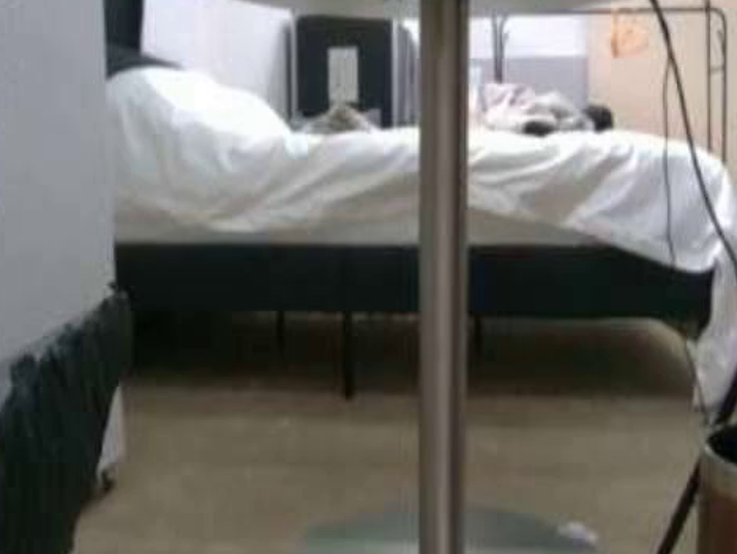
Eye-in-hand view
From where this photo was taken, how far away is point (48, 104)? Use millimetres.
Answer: approx. 1396 mm
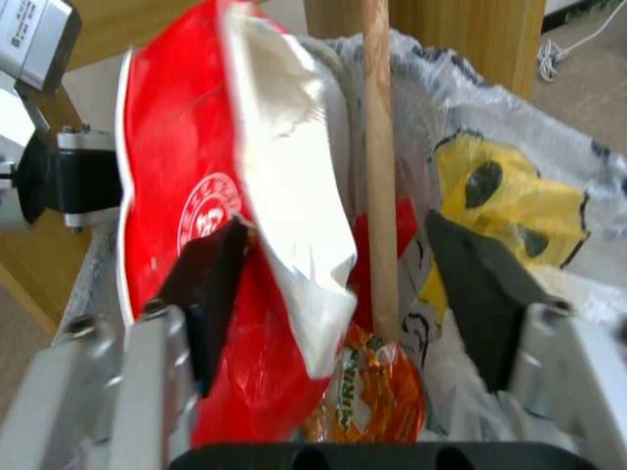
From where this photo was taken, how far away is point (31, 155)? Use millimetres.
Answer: approx. 159 mm
